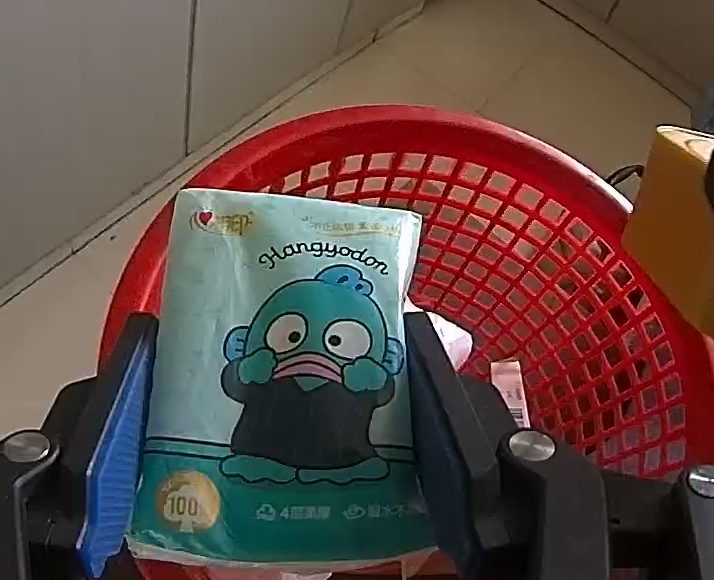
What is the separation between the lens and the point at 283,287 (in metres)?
0.116

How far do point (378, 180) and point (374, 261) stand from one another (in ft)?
0.412

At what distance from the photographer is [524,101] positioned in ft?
4.233

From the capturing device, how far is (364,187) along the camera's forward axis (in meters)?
0.242

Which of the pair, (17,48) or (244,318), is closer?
(244,318)

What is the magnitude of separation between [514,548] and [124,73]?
707mm

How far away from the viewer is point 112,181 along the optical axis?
79.7cm

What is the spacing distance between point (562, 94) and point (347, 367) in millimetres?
1398

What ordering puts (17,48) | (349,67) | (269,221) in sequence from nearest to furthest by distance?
1. (269,221)
2. (17,48)
3. (349,67)

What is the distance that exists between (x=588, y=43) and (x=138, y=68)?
1276 millimetres

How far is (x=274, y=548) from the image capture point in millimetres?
96

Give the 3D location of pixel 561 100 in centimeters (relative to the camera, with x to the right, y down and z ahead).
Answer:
(48.6, -41.9, 132.7)

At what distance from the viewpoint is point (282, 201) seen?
0.409 feet

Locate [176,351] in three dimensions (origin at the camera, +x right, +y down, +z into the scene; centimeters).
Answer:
(-3.2, 1.2, 10.9)

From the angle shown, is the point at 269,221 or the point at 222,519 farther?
the point at 269,221

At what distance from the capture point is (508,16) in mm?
1443

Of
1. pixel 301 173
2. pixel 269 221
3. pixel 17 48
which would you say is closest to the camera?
pixel 269 221

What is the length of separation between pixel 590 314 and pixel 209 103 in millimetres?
749

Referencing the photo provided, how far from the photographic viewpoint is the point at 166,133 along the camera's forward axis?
83.1 cm

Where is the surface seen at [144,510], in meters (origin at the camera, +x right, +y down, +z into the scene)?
(-0.034, 0.039, 0.096)

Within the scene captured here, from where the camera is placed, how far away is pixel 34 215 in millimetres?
697

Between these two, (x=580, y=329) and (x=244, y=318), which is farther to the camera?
(x=580, y=329)

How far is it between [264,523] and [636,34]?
66.66 inches
